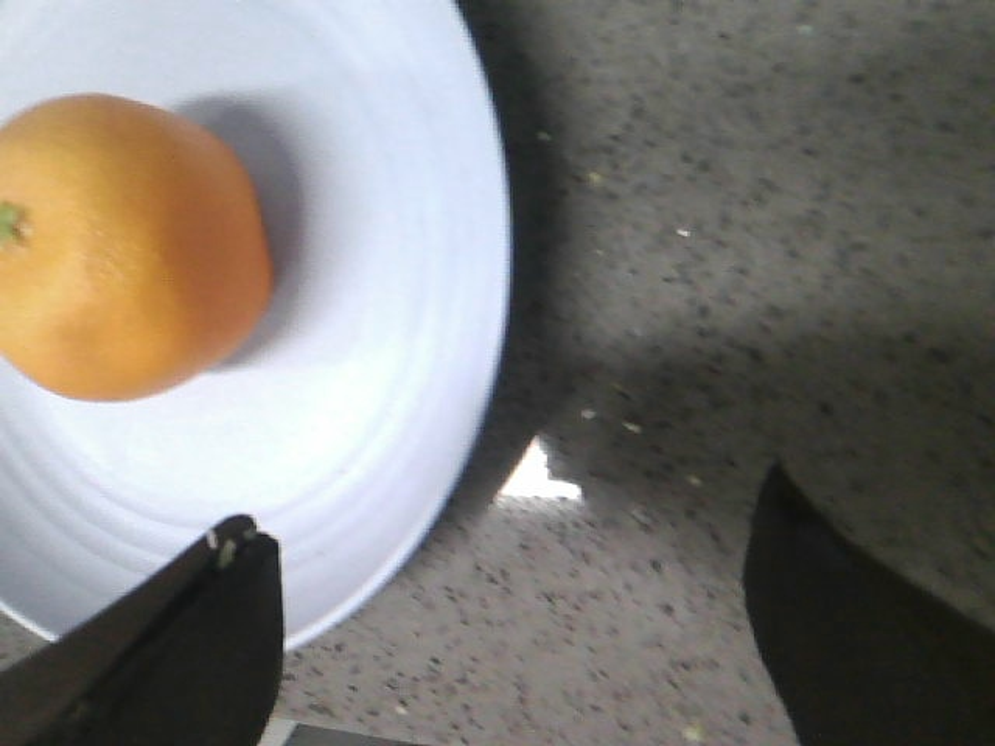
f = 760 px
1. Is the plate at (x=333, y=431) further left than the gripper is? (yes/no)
Yes
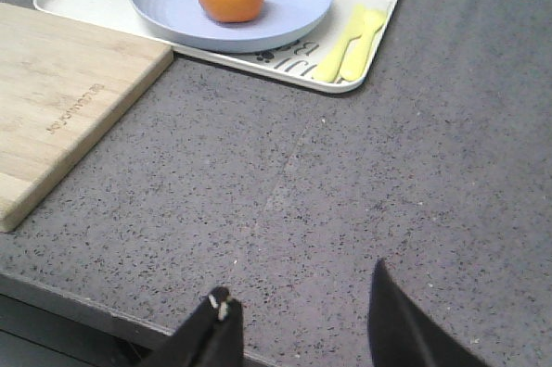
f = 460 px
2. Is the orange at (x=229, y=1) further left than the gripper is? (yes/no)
Yes
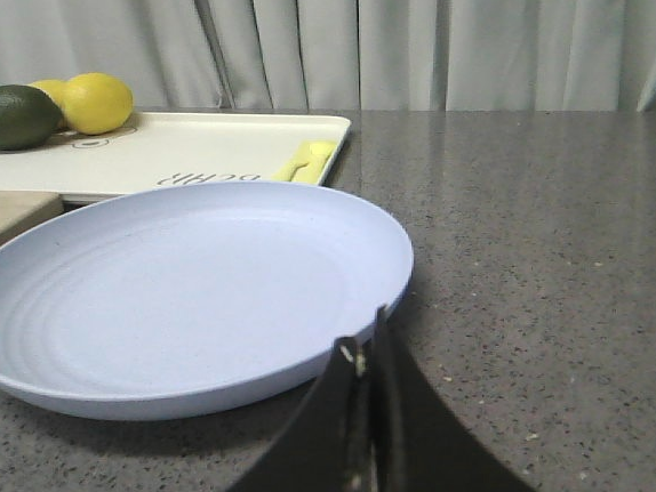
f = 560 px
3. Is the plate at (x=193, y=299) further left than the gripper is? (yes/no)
Yes
